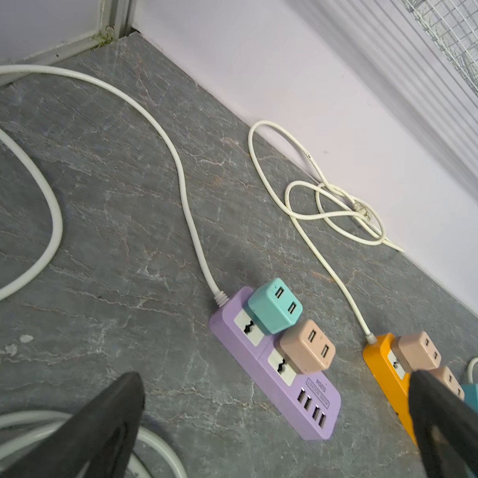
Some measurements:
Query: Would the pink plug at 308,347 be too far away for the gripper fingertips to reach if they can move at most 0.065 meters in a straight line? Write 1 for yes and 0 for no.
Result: 1
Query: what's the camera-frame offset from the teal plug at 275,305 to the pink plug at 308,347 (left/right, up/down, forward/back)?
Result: Right: 0.030 meters, down: 0.035 meters, back: 0.001 meters
